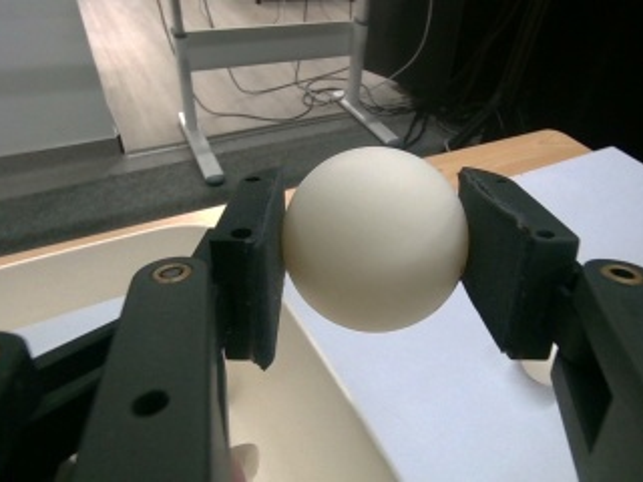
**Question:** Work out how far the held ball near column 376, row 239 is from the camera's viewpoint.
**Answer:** ~0.097 m.

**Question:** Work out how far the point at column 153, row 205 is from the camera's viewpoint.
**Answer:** ~1.518 m.

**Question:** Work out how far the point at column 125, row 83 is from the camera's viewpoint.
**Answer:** ~2.194 m.

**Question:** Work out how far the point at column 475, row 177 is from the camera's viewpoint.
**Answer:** ~0.107 m.

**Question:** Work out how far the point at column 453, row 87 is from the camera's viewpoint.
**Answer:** ~1.843 m.

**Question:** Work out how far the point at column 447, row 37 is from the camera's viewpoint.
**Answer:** ~1.760 m.

